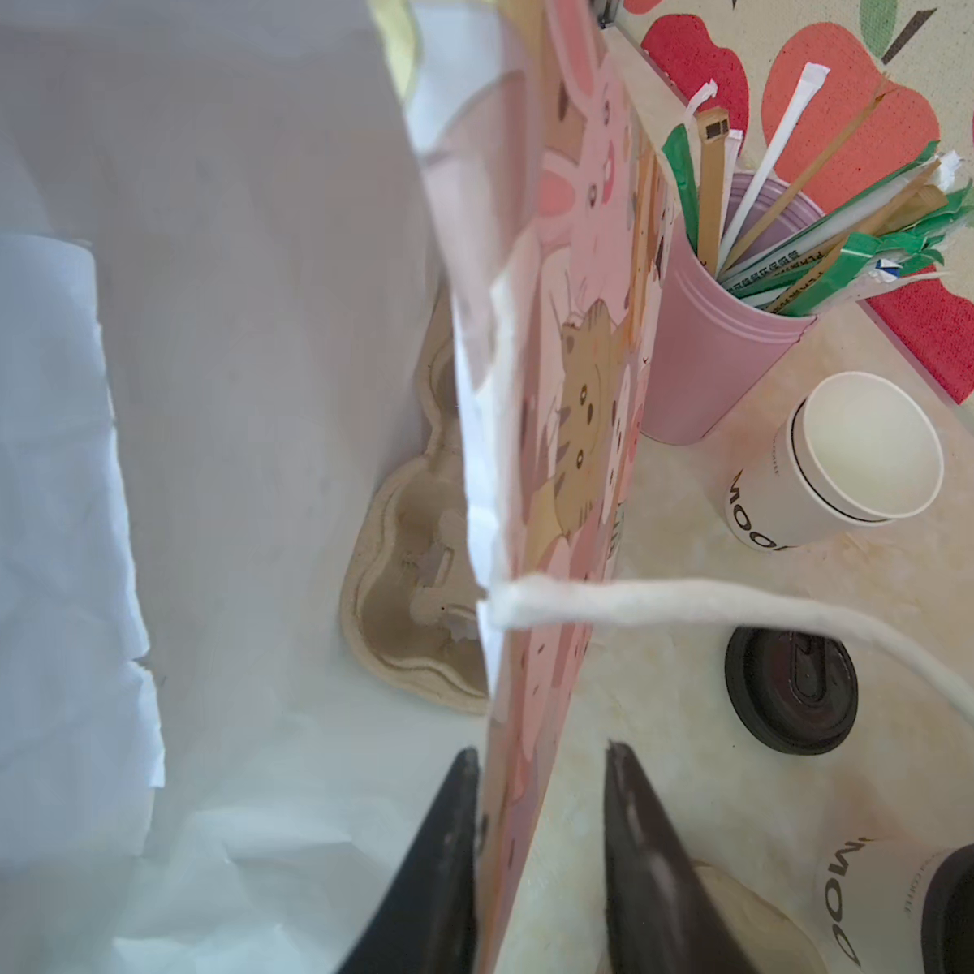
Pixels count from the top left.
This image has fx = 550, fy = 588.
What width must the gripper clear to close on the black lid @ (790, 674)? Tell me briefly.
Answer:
I'd say 85 millimeters.
